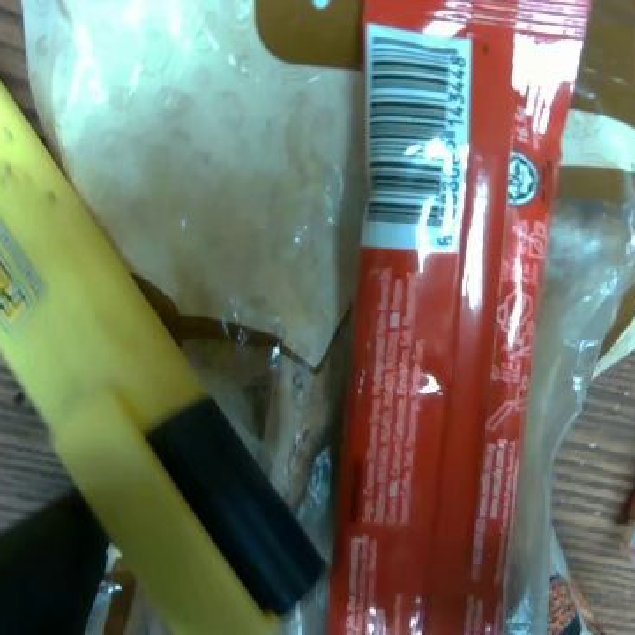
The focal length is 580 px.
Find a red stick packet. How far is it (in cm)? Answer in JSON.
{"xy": [441, 318], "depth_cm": 8.5}
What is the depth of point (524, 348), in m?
0.087
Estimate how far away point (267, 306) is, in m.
0.094
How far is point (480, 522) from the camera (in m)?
0.089
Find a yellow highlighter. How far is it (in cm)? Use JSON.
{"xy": [44, 302], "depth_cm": 8.7}
